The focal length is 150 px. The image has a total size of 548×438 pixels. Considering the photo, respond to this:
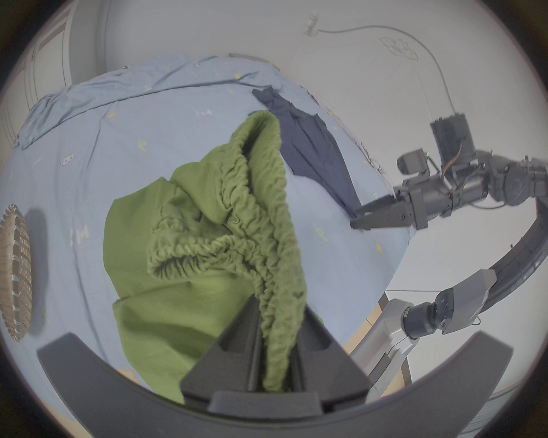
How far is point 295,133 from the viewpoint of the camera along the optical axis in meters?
0.444

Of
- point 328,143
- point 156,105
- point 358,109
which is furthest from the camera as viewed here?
point 358,109

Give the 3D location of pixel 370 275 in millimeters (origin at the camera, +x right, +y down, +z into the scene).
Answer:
(250, 145, 321)

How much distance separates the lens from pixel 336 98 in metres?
0.676

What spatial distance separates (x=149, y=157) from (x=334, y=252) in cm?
45.3

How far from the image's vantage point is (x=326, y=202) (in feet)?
1.195

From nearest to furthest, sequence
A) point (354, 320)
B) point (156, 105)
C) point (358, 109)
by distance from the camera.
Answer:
point (354, 320) < point (156, 105) < point (358, 109)

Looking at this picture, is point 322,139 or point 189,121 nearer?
point 189,121

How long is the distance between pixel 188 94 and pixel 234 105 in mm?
176

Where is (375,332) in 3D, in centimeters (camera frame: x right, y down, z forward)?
(24.6, 27.3, 25.4)

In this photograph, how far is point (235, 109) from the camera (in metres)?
0.414

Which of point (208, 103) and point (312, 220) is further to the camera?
point (208, 103)

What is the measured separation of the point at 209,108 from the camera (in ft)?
1.224

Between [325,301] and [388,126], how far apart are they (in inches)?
31.03

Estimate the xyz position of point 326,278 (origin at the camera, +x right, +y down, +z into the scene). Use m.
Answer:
(0.107, 0.119, 0.273)

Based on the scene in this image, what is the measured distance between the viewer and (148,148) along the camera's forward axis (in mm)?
246

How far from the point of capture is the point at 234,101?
0.436 meters

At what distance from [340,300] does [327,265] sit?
79 millimetres

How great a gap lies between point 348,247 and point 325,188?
16.6 centimetres

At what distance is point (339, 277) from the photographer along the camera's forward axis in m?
0.286

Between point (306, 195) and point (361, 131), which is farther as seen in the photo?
point (361, 131)

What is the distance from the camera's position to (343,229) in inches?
13.64

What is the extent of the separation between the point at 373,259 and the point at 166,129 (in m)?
0.638
